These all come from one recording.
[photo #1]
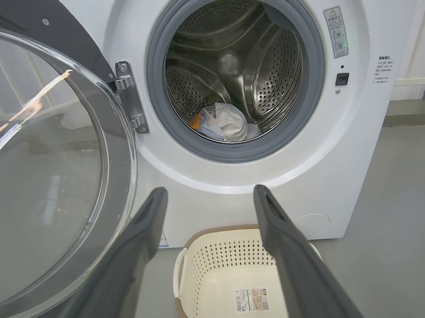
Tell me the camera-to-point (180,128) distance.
42.2 cm.
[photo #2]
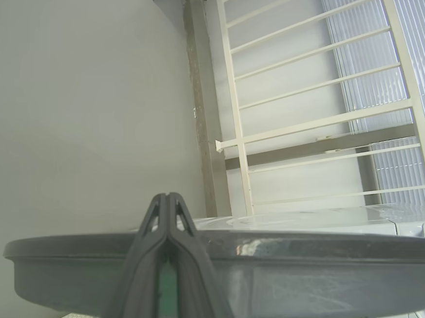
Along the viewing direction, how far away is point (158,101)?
98.3 cm.
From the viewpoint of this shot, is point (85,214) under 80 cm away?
Yes.
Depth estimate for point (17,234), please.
43.4 cm.
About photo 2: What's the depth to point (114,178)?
69.7 cm.
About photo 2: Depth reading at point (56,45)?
57.7 cm.
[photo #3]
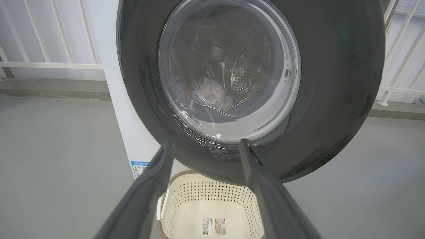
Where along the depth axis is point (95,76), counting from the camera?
107.9 cm.
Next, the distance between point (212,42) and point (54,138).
86.6 cm.
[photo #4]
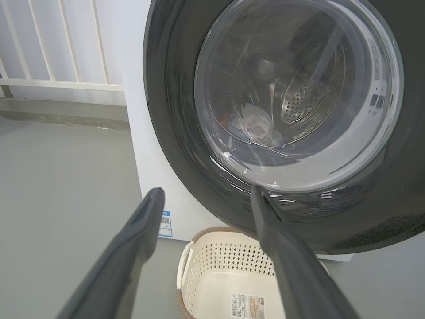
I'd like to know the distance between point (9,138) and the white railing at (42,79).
37.7 cm.
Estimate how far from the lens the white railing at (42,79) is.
116.2 cm.
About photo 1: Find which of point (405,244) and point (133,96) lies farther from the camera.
Point (405,244).
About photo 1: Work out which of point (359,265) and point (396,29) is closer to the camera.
Point (396,29).
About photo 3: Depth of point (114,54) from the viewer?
34.2 cm.
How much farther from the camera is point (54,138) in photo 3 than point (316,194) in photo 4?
27.7 cm.
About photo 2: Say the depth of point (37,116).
50.2 cm.
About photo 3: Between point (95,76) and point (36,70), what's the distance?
41.6 cm.
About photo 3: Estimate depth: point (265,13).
31.5 cm.
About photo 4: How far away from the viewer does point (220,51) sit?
35.4 cm.
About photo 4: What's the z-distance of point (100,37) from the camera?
98.2 cm.
